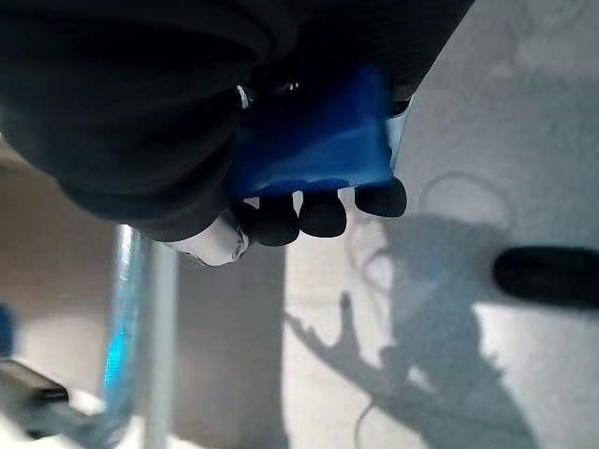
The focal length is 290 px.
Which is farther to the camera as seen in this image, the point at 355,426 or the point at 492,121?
the point at 355,426

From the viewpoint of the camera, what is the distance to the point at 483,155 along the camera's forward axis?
406 millimetres

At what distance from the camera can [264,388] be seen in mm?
575

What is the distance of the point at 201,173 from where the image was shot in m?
0.072

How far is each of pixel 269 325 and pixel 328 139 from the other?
1.719 ft

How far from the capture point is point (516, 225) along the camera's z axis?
0.392m

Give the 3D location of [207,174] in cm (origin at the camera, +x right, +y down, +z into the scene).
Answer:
(-1.9, -1.6, 7.3)

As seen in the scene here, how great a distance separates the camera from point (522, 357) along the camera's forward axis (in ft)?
1.287

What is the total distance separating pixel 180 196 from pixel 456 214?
1.461 ft

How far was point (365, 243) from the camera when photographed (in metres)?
0.485

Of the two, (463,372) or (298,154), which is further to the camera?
(463,372)

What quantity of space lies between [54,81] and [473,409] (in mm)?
546

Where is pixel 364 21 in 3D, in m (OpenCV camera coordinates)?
(0.019, -0.051, 0.070)

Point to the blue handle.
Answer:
(317, 151)

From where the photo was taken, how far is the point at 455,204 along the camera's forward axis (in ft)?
1.395

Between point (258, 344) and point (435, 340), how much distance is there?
1.028ft

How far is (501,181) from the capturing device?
398 millimetres

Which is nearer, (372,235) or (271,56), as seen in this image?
(271,56)
